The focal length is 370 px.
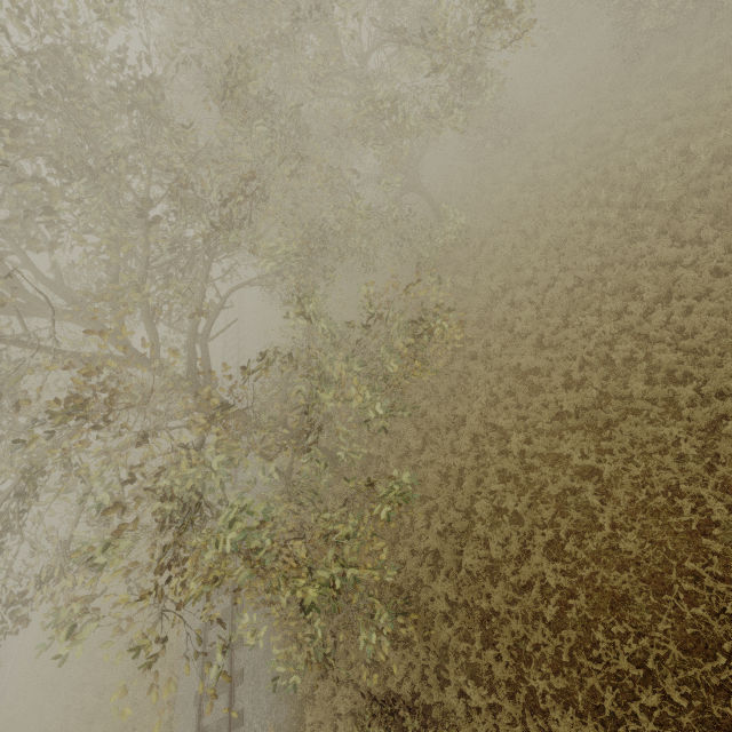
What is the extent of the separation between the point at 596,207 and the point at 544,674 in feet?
49.1

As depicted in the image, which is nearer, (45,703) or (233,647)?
(233,647)

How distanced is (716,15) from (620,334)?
15.7 meters

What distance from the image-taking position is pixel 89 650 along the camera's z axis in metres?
18.7

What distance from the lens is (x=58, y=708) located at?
17891 mm

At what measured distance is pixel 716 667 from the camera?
276 inches

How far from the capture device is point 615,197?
508 inches

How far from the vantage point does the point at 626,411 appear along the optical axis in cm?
1004

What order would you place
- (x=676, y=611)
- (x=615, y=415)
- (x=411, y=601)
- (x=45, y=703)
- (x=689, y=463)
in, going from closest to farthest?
(x=676, y=611) → (x=689, y=463) → (x=615, y=415) → (x=411, y=601) → (x=45, y=703)

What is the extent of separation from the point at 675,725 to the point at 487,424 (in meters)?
7.42

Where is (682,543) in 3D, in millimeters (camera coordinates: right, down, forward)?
(7007, 3941, 8109)

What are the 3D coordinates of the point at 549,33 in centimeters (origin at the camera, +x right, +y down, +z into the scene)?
(1012, -1831, 2017)

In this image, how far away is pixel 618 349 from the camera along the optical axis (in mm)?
10797

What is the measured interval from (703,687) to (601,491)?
12.6ft

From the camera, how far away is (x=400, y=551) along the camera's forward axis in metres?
11.4

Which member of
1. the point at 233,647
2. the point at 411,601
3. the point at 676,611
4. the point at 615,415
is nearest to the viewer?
the point at 676,611

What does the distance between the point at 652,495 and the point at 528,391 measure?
419 cm

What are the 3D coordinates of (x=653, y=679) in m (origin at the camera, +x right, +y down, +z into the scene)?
(5.81, 6.34, 7.39)

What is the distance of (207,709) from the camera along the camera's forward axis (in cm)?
542

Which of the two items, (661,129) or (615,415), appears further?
(661,129)

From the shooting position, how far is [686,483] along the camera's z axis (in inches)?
337

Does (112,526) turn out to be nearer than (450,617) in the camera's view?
Yes

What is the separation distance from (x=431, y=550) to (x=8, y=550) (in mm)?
11245
